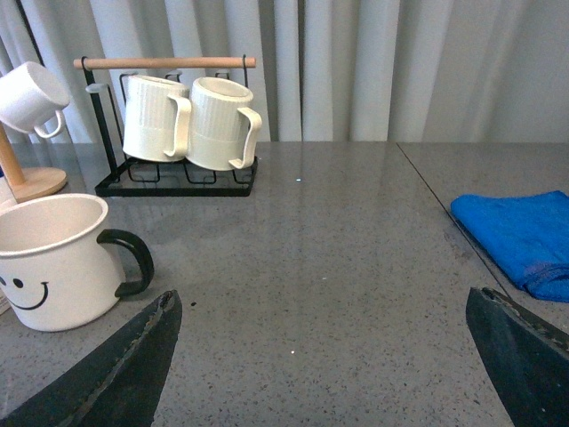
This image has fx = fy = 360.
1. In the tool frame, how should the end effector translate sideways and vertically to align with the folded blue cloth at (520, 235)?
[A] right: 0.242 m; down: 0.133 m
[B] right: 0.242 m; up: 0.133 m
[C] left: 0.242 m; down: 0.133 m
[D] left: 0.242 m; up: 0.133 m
[A]
